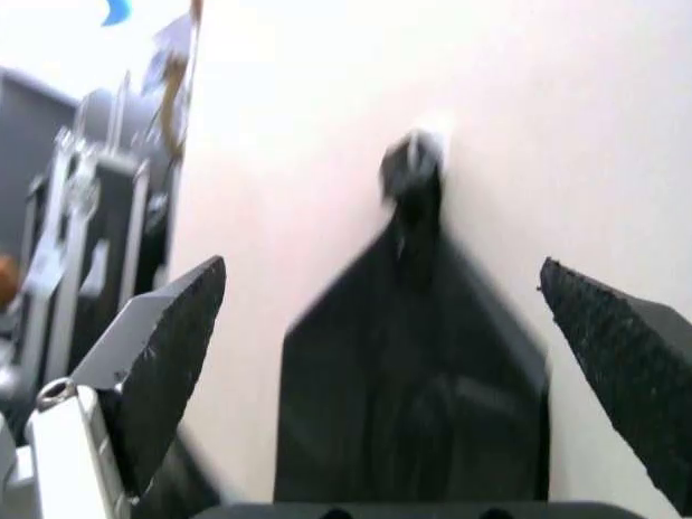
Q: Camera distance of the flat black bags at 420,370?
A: That's 351 mm.
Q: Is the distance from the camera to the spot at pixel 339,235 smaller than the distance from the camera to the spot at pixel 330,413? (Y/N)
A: N.
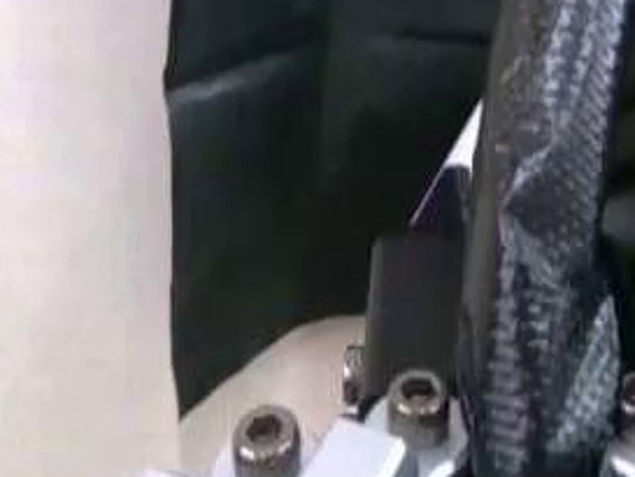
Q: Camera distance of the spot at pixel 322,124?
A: That's 320 mm.
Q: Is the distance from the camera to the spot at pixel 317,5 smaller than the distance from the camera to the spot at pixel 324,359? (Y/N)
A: Y.
